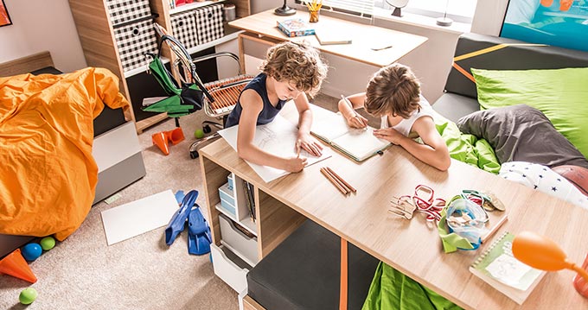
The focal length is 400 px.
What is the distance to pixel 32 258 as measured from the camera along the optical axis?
2.02 m

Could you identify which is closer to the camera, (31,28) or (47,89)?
(47,89)

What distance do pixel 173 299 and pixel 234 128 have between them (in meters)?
0.86

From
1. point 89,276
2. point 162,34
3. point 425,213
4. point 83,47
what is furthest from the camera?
point 83,47

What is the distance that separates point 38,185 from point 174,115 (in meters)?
0.91

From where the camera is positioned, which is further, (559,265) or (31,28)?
(31,28)

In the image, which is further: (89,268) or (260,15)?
(260,15)

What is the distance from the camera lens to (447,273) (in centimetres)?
103

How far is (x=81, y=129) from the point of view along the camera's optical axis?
2029mm

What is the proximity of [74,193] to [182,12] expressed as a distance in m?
1.67

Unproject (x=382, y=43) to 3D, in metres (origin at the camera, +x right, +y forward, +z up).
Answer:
(0.57, 2.59, 0.72)

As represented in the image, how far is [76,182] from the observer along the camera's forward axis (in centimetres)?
203

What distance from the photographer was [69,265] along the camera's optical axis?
2.02 meters

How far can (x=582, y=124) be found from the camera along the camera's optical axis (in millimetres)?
1889

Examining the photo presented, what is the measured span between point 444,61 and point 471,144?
1.03 metres

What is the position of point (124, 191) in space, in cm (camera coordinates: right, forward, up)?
(-104, 249, -22)

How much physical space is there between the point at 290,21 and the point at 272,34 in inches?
9.0

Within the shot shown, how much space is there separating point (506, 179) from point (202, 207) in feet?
5.26

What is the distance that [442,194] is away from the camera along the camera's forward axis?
1290 mm

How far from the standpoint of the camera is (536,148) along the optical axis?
1803 millimetres

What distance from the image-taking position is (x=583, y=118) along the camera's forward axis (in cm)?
190

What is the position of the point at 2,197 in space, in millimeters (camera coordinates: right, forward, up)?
(-1282, 1771, -186)

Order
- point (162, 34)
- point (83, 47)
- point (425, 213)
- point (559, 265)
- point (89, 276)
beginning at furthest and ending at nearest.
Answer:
point (83, 47), point (162, 34), point (89, 276), point (425, 213), point (559, 265)
